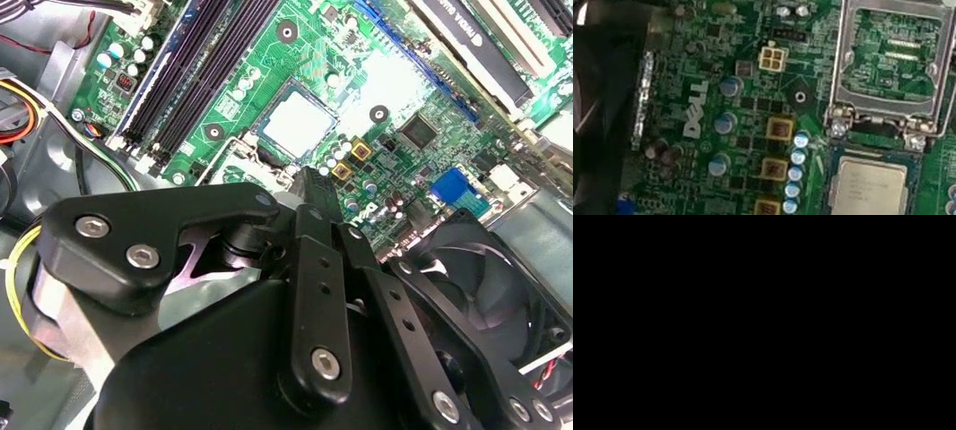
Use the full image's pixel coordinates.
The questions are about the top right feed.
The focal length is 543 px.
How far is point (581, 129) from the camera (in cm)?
17.6
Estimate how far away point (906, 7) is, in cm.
22.1
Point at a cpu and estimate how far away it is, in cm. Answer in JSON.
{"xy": [867, 192], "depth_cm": 24.0}
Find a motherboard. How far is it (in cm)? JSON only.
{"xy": [717, 158], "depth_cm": 24.2}
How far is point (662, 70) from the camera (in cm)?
24.8
